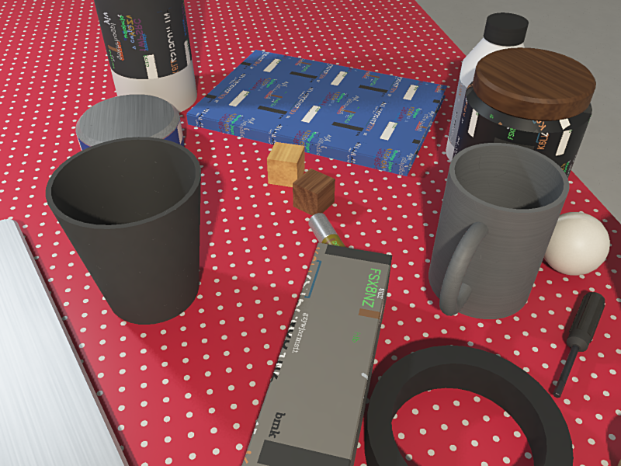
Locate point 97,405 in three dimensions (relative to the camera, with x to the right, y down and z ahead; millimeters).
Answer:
(-115, 93, 315)

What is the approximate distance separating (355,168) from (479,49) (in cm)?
13.4

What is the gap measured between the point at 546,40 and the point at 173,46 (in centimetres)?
216.0

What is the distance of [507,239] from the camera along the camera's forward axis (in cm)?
32.8

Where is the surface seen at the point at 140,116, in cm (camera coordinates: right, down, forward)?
(-14.3, -9.8, 49.0)

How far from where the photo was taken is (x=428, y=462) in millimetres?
304

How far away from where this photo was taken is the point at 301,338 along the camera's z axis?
31.4 cm

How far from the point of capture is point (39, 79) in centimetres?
61.0

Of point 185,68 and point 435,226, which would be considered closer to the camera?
point 435,226

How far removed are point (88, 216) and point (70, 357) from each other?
0.086m

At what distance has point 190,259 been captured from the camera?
0.353 m

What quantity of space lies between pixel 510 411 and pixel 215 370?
0.169 m

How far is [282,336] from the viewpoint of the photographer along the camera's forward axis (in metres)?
0.364

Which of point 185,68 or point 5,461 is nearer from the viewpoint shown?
point 5,461

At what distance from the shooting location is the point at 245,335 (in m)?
0.365

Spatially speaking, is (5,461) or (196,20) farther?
(196,20)

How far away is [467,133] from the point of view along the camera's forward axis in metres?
0.391

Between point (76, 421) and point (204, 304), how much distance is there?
0.107 metres

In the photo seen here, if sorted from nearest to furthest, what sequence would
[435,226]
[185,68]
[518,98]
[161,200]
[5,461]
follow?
[5,461] → [518,98] → [161,200] → [435,226] → [185,68]

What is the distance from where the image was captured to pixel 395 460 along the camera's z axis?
28.0 centimetres

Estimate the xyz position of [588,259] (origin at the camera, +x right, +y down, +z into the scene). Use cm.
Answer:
(17.8, 1.7, 37.7)

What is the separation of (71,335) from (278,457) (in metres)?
0.171

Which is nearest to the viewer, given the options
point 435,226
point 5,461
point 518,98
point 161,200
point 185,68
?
point 5,461
